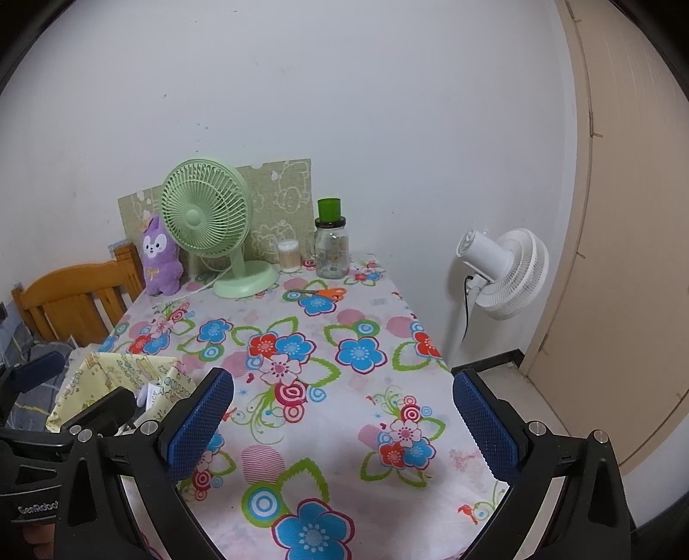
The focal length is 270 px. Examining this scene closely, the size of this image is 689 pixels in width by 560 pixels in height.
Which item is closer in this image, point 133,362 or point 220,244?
point 133,362

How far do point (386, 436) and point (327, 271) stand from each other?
0.418 metres

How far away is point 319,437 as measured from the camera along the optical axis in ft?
0.958

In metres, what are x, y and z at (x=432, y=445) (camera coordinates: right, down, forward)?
(0.108, 0.181, 0.270)

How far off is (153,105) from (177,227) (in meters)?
0.411

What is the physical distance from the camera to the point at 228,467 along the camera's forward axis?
248 millimetres

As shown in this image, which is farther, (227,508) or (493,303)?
(493,303)

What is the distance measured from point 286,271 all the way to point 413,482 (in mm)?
571

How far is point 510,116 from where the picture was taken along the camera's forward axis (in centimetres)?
59.1

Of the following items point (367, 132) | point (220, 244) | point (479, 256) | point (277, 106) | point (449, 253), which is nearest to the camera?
point (220, 244)

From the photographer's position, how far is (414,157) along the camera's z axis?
0.650m

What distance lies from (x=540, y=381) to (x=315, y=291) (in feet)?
4.144

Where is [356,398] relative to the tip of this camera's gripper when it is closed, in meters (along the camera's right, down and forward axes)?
(0.018, 0.103, 0.213)

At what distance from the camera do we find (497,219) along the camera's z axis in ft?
2.573

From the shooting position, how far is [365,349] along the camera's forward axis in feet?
1.401

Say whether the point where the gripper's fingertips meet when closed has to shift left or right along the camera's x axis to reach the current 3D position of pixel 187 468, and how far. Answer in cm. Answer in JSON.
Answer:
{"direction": "left", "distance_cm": 5.2}

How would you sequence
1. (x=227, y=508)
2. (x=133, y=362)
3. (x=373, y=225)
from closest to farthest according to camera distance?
1. (x=227, y=508)
2. (x=133, y=362)
3. (x=373, y=225)

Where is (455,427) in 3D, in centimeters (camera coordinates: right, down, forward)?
(14.5, 16.9, 28.6)

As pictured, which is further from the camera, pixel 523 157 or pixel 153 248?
pixel 523 157

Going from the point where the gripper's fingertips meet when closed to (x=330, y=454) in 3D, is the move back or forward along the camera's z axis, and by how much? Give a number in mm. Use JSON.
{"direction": "forward", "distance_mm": 141}

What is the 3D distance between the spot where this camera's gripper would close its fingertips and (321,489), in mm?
203

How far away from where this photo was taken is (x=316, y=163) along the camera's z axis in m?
0.627

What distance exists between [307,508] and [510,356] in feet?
4.632

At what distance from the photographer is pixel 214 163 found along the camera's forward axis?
40.2cm

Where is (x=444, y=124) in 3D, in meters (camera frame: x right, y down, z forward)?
(0.294, -0.491, 0.605)

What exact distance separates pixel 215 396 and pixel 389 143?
71.8 centimetres

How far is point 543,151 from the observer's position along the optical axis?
661 mm
